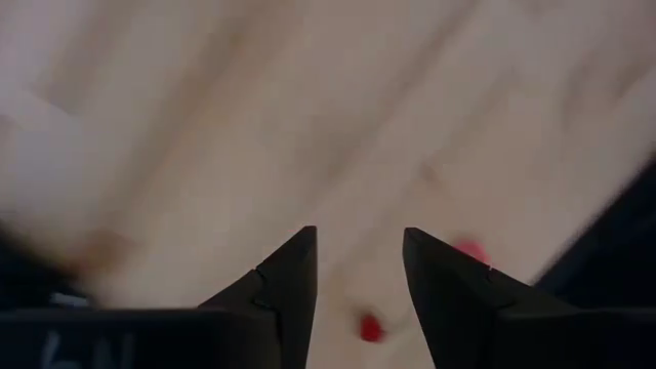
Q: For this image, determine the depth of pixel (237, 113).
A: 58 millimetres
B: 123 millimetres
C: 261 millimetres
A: C
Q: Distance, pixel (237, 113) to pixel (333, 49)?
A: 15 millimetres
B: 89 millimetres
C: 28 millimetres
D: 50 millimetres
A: B
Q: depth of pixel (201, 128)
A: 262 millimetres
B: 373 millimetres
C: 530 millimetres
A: A
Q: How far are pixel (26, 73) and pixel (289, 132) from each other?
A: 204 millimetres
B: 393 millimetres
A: A
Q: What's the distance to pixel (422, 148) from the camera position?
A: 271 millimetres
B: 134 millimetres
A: A
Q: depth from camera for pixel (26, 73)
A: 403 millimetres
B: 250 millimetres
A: B
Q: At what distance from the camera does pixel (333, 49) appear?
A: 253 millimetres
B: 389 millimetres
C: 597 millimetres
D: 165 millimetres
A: A
